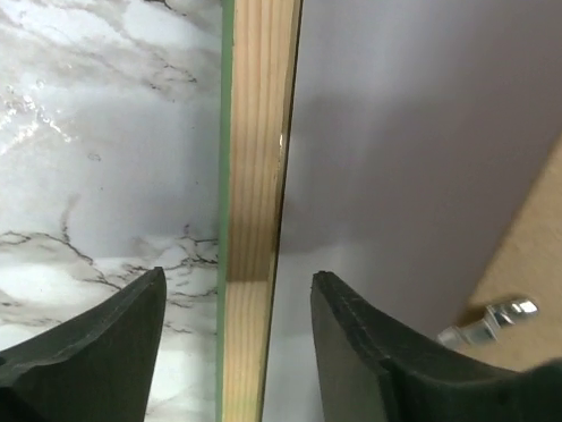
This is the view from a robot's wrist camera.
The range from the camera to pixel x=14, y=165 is 13.3 cm.
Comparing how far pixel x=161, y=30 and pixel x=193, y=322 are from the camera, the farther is pixel x=193, y=322.
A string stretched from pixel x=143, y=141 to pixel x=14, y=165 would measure 4.0 cm.
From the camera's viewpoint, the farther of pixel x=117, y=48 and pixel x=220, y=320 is pixel x=220, y=320.
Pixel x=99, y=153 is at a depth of 13.8 cm.
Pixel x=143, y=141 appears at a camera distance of 14.0 cm.
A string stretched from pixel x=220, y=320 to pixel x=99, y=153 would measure 7.8 cm.
